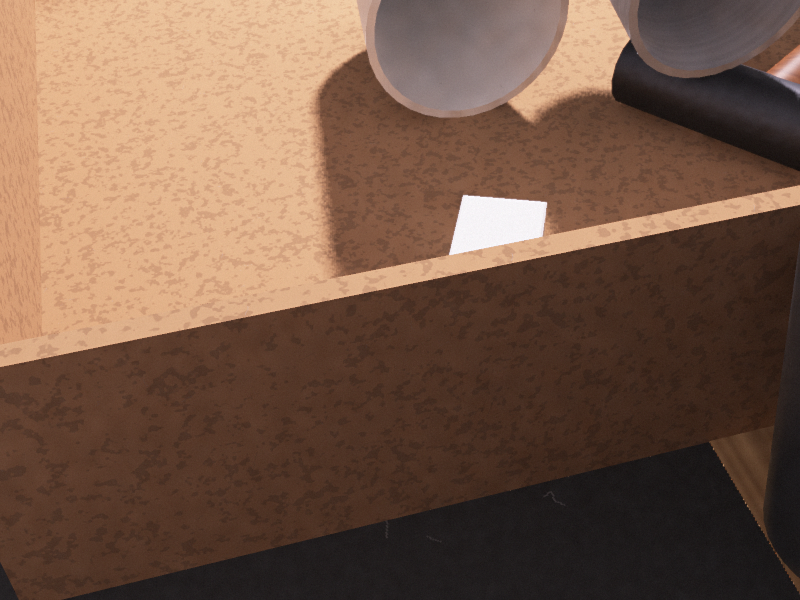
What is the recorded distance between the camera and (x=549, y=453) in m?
0.256

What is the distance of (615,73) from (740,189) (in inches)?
2.50

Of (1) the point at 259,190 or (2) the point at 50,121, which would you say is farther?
(2) the point at 50,121

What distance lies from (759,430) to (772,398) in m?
0.011

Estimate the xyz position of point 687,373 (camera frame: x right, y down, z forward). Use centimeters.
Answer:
(6.9, 1.8, 25.0)

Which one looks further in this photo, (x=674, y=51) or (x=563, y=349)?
(x=674, y=51)

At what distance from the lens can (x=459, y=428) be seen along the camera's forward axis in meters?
0.241

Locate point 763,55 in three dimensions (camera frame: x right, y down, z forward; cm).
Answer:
(14.5, -9.7, 41.4)

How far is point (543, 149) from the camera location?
1.212 ft

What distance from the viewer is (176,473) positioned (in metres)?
0.225

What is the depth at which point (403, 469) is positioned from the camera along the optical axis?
24.5 cm

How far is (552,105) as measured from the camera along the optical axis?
391 millimetres

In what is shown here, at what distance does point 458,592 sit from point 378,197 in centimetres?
15.2

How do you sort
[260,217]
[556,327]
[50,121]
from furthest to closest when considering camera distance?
1. [50,121]
2. [260,217]
3. [556,327]

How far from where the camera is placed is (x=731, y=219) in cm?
22.0

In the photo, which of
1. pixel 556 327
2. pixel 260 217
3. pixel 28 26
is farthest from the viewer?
pixel 28 26

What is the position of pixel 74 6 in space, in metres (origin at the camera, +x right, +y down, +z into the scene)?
(-0.146, -0.131, 0.466)

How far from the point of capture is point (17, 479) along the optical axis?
0.700 feet

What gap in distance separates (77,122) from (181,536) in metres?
0.209

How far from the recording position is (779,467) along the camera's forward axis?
23.1 centimetres

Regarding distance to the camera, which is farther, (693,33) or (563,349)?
(693,33)

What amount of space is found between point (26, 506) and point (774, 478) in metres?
0.165

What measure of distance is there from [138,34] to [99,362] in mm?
280
